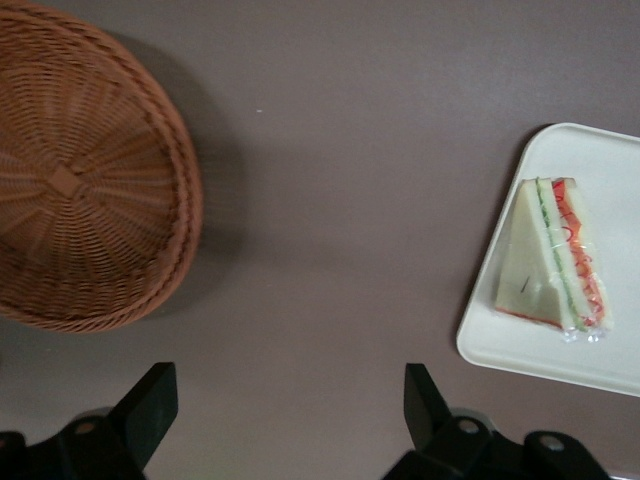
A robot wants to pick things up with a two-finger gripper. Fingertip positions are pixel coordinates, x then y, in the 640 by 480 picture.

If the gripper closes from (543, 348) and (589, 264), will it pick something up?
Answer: No

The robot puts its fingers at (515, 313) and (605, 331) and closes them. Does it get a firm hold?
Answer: Yes

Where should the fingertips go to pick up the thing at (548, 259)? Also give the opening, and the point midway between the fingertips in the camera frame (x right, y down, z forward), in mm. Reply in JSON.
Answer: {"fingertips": [[535, 330], [609, 286]], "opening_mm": 65, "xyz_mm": [203, 52, 314]}

